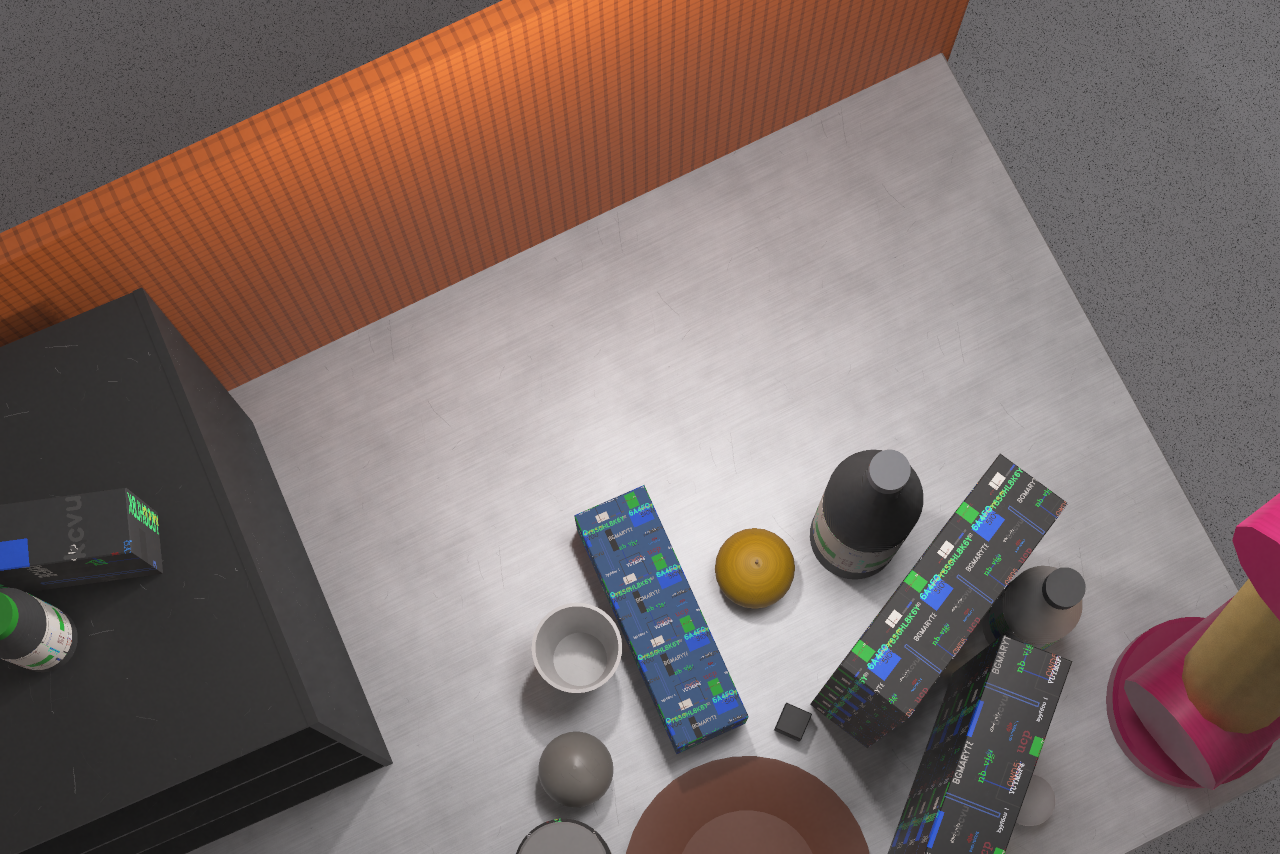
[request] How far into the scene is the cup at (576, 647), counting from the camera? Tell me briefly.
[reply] I'd say 1.93m.
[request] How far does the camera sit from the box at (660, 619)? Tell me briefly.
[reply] It's roughly 1.87m from the lens.
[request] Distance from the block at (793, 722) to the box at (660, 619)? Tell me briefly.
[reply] 0.15m
